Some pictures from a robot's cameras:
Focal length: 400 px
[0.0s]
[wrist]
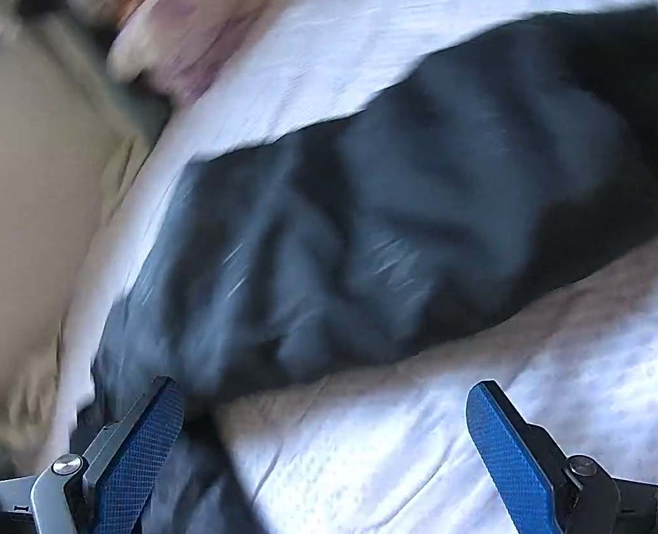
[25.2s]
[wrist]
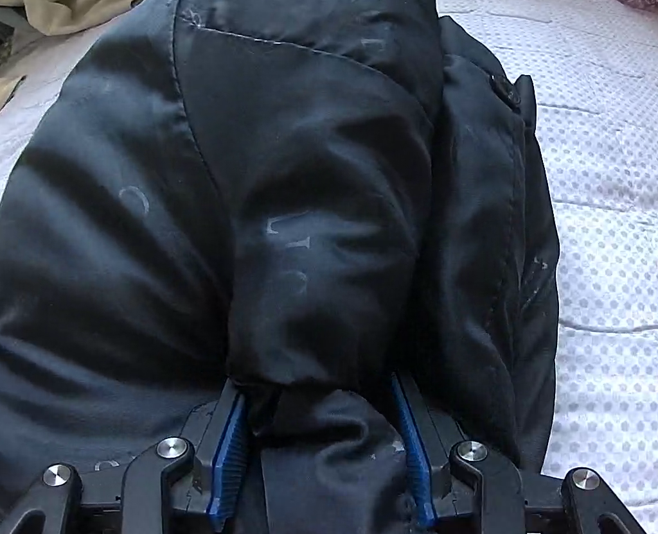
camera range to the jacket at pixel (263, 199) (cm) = 9.4
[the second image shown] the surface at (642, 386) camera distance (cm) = 12.1
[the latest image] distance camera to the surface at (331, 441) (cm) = 7.8
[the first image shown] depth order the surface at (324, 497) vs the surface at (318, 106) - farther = surface at (318, 106)
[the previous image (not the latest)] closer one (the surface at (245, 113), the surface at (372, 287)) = surface at (372, 287)
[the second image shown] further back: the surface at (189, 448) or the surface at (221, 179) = surface at (221, 179)
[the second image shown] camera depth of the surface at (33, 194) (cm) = 10.7
